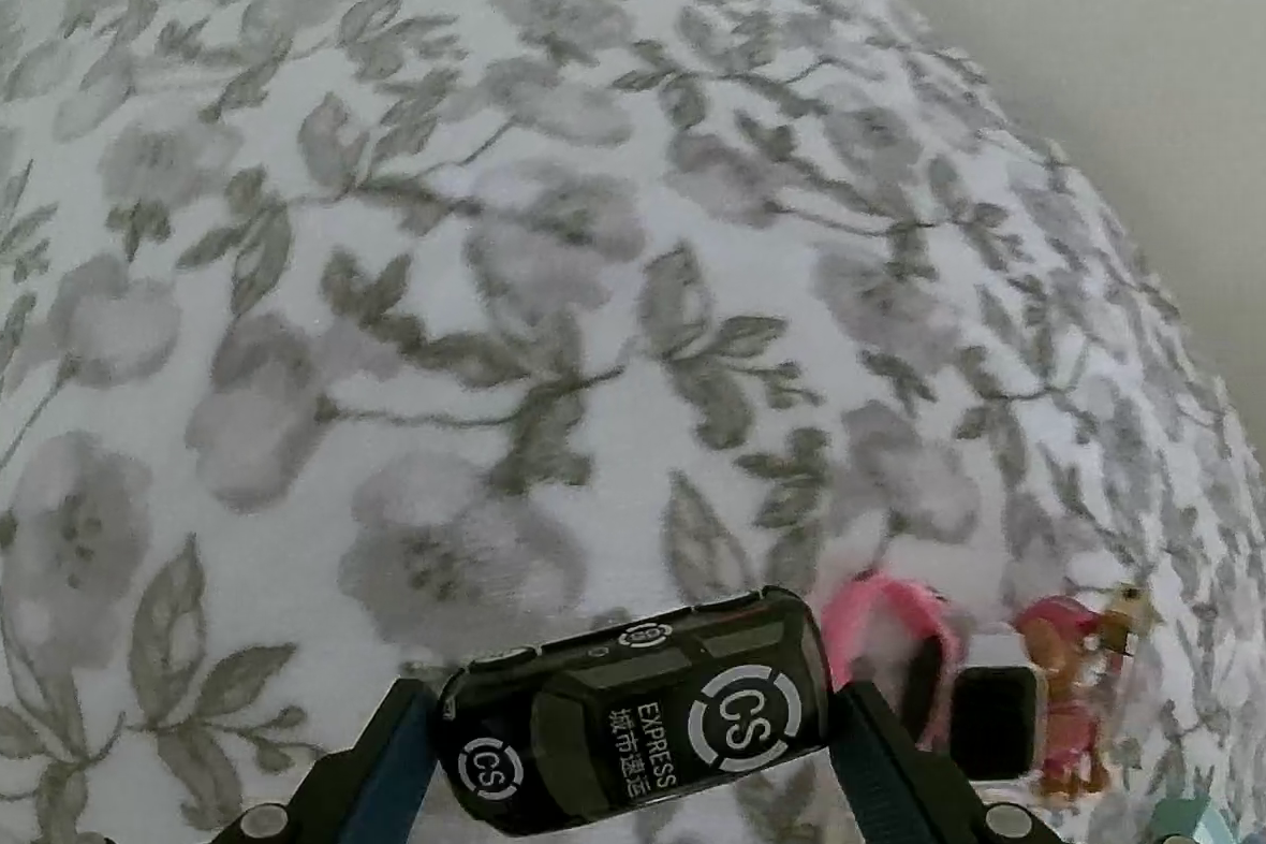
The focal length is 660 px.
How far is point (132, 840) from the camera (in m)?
0.136
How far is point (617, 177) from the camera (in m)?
0.230
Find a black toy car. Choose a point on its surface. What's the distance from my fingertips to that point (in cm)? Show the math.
Where the fingertips would meet: at (628, 690), depth ≈ 13.1 cm
Black toy car: at (638, 727), depth ≈ 9.9 cm
Ahead = object depth - fingertip depth = 9.9 - 13.1 = -3.2 cm
Right of the fingertips ≈ 0.2 cm
Down from the fingertips ≈ -0.3 cm
Straight-line distance = √(ahead² + right² + down²) = √((-3.2)² + 0.2² + (-0.3)²) = 3.2 cm
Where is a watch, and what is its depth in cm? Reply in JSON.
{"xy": [996, 725], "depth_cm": 17.4}
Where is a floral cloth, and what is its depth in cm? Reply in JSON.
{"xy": [418, 318], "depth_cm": 19.6}
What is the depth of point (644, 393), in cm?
21.0
